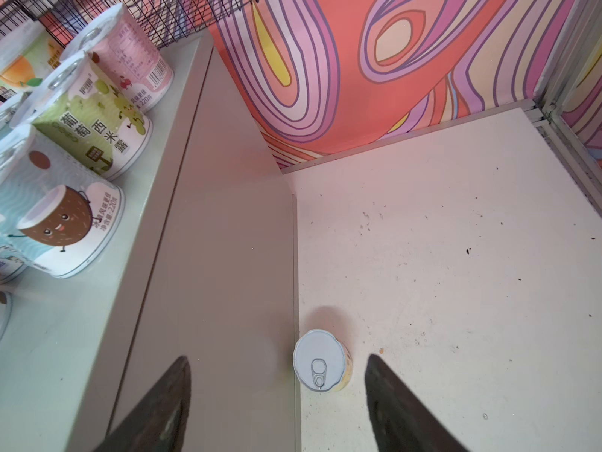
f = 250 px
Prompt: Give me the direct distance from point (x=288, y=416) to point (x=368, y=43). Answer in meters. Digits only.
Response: 0.568

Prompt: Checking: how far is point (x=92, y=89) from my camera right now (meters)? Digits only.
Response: 0.165

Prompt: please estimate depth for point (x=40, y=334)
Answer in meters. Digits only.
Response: 0.141

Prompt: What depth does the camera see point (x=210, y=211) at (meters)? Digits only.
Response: 0.242

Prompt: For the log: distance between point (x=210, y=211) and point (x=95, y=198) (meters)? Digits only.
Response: 0.100

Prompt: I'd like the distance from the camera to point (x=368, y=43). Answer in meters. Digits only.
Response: 0.453

